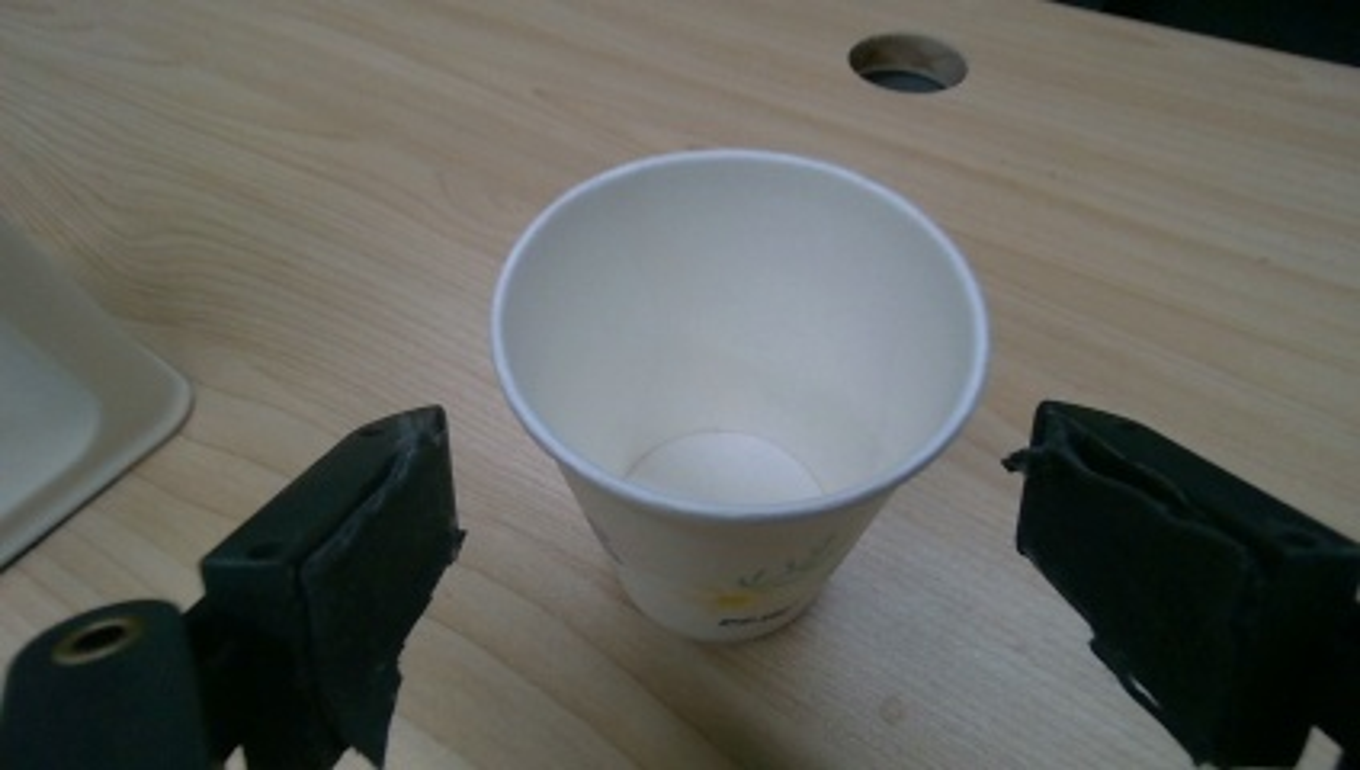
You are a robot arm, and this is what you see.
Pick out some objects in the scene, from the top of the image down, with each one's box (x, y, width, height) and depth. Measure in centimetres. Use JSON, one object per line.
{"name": "white paper cup", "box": [494, 151, 494, 491], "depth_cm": 15.9}
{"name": "white plastic tray", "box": [0, 221, 192, 347], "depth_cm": 17.1}

